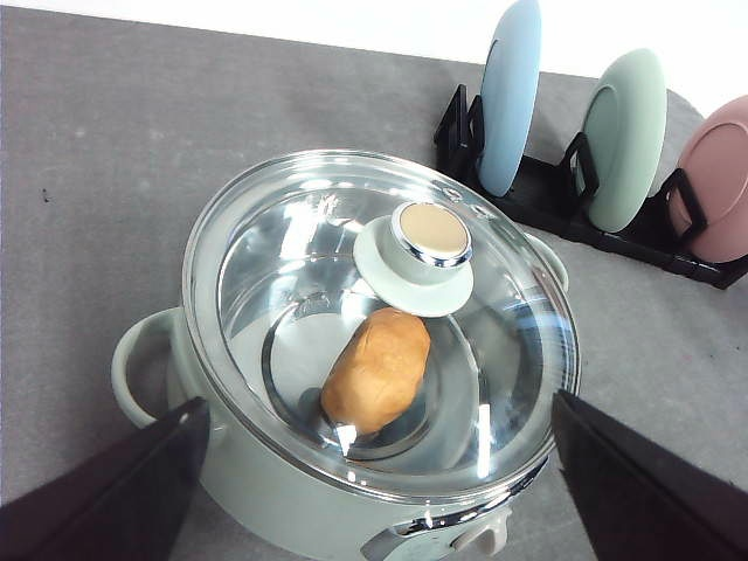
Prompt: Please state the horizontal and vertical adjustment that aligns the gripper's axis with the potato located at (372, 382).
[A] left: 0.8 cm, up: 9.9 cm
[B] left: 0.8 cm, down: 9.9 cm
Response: B

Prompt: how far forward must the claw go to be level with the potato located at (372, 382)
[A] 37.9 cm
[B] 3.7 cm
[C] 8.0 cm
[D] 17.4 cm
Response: D

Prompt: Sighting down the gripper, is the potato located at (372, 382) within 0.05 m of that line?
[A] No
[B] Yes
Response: A

